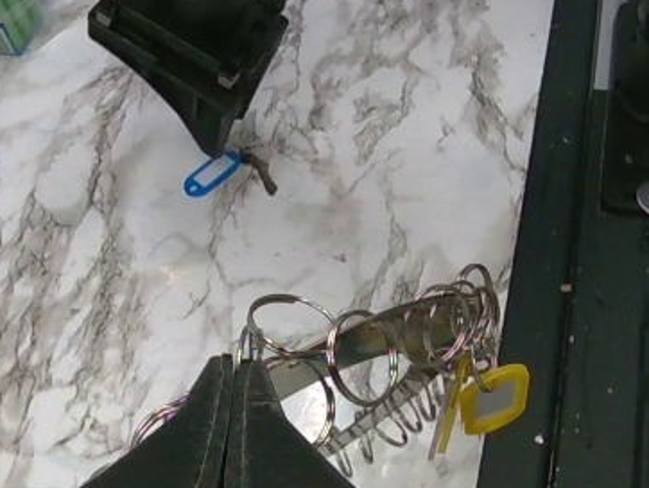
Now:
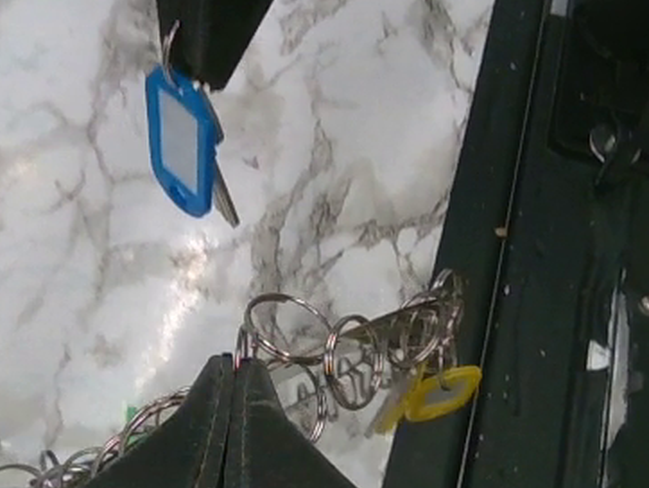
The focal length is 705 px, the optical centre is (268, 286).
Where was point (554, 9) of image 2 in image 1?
[597, 85]
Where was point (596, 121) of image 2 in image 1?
[642, 179]
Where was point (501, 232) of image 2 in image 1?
[566, 288]
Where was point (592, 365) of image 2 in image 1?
out of view
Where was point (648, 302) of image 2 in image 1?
out of view
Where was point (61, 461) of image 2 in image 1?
out of view
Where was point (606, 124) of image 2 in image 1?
out of view
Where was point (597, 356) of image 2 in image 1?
out of view
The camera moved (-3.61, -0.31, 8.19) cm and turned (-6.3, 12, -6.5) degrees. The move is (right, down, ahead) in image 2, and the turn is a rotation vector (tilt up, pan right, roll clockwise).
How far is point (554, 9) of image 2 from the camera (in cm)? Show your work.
In image 1: (597, 85)
Lens distortion: small
With the camera's turn undone = (597, 85) rotated by (6.3, -12, 6.5) degrees = (462, 46)
Parallax in x = 462 - 554 = -92 px
Pixels from centre = 462 - 268 = 194 px
Depth = (focal length × move right - pixels from centre × move ahead) / parallax = (705 × (-3.61) - 194 × 8.19) / (-92) = (-2545.05 - 1588.86) / (-92) = -4133.91 / (-92) = 44.9 cm
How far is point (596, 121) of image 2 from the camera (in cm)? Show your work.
In image 1: (642, 179)
Lens distortion: small
With the camera's turn undone = (642, 179) rotated by (6.3, -12, 6.5) degrees = (488, 143)
Parallax in x = 488 - 596 = -108 px
Pixels from centre = 488 - 268 = 220 px
Depth = (focal length × move right - pixels from centre × move ahead) / parallax = (705 × (-3.61) - 220 × 8.19) / (-108) = (-2545.05 - 1801.8) / (-108) = -4346.85 / (-108) = 40.2 cm
